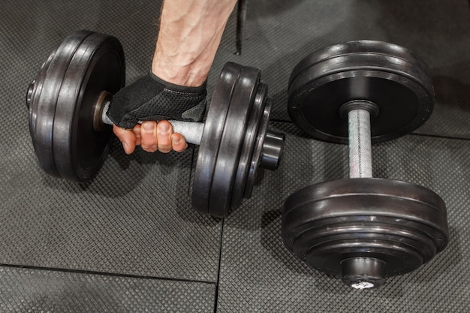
depth reading for the spot at pixel (441, 102) = 106 centimeters
depth reading for the black weight plate at (365, 224) = 77 centimeters
depth reading for the black fingerless glove = 83 centimeters
depth reading for the dumbbell handle at (177, 127) = 86 centimeters
depth reading for the spot at pixel (106, 191) = 96 centimeters
